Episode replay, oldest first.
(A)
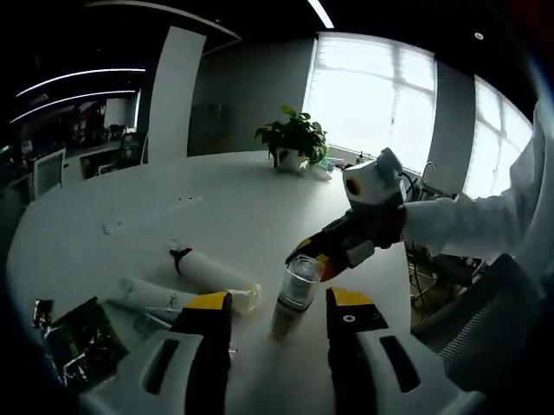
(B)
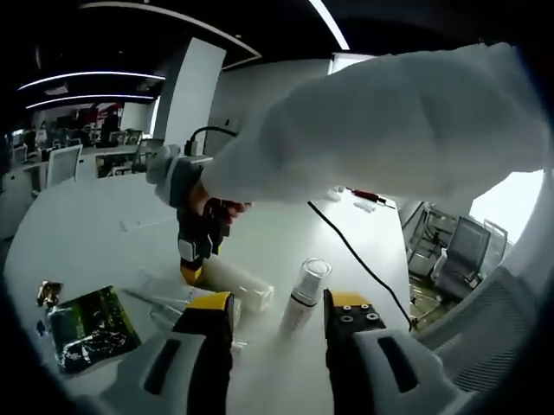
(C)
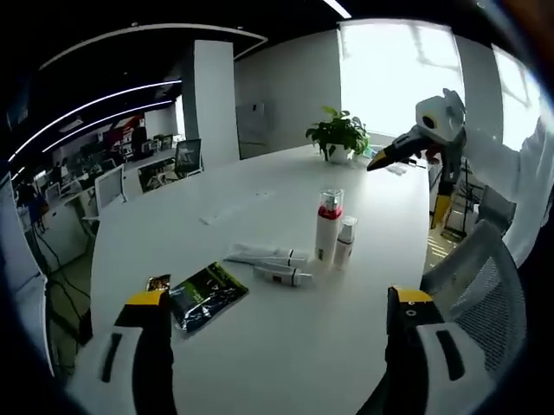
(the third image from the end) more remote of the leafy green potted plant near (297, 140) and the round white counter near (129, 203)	the leafy green potted plant
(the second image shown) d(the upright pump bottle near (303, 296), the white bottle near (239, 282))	103 millimetres
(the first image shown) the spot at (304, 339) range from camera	184 millimetres
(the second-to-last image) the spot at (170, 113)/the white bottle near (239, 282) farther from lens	the spot at (170, 113)
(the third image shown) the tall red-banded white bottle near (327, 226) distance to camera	328 millimetres
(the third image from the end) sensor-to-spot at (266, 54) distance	2212 millimetres
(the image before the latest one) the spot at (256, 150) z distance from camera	121 millimetres
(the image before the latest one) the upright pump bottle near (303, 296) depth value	169 millimetres
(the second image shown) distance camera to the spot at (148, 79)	3284 millimetres
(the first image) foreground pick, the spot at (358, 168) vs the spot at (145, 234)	the spot at (358, 168)
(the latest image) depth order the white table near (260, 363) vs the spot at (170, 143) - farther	the spot at (170, 143)
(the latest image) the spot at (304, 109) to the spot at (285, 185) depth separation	1862 millimetres
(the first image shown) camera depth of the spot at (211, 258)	295 millimetres
